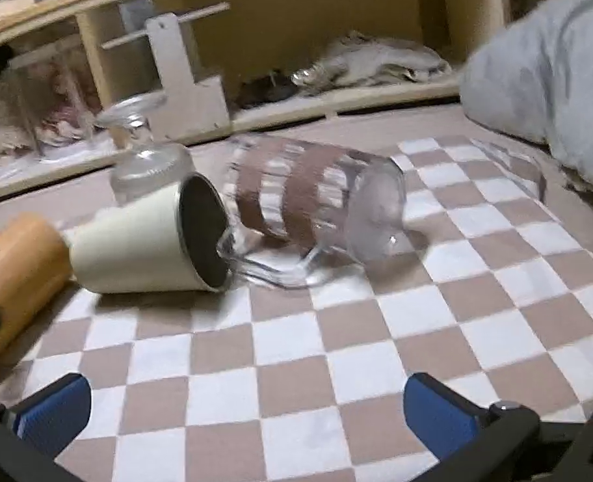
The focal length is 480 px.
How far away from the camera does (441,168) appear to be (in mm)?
429

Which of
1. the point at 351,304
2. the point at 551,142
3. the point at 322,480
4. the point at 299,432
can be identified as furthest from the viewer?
the point at 551,142

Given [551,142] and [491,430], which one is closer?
[491,430]

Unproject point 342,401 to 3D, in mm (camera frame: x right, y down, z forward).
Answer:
(25, 83, 242)

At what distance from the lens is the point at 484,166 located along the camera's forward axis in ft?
1.393

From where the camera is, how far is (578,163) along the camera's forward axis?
0.479 m

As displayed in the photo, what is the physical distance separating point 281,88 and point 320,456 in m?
0.728

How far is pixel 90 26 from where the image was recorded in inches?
26.46

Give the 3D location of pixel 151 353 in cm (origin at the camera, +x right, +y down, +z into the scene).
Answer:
(-9.2, 7.2, 29.6)

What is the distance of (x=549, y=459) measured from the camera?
0.260 feet

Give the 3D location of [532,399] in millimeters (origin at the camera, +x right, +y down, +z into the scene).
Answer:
(122, 79, 217)

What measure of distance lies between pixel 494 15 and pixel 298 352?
29.87 inches

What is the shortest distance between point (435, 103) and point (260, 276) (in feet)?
2.004

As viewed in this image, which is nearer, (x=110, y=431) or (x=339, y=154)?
(x=110, y=431)

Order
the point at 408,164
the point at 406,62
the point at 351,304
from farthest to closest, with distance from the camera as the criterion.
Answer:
the point at 406,62, the point at 408,164, the point at 351,304

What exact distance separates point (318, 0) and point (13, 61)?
0.612m

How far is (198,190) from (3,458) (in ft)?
0.943

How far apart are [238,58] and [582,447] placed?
97.8cm

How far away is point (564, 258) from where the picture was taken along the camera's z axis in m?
0.300

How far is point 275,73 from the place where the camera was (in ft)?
2.783

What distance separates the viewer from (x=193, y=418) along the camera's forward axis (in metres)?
0.246

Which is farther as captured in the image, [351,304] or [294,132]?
[294,132]

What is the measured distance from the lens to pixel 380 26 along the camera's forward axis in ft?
3.145
